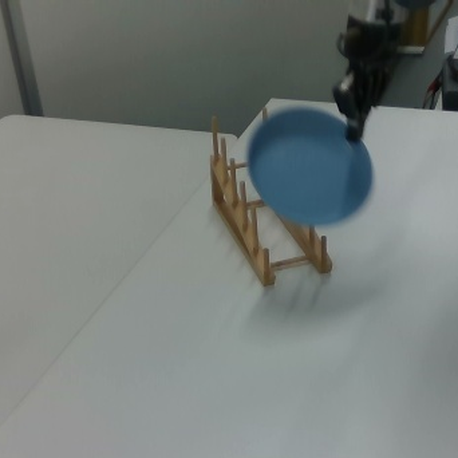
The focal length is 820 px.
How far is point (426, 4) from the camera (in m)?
0.974
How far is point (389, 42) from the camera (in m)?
1.126
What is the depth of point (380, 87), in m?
1.224
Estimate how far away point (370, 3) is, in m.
1.087
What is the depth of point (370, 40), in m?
1.121
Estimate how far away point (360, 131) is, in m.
1.232
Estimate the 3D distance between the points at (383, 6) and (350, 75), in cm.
10.8
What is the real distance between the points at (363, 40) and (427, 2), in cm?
16.2
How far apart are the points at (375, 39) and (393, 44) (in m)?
0.032
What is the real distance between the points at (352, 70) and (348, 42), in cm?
3.8
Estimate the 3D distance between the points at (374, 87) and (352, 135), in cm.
7.6
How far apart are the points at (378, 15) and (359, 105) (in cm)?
13.9
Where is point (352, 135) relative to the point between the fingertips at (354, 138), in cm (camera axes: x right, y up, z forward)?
-0.5, 0.0, -2.0
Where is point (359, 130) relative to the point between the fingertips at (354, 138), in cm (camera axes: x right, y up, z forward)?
0.4, 0.7, -2.2
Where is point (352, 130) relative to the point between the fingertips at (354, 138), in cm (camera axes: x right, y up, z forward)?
-0.6, 0.7, -2.4
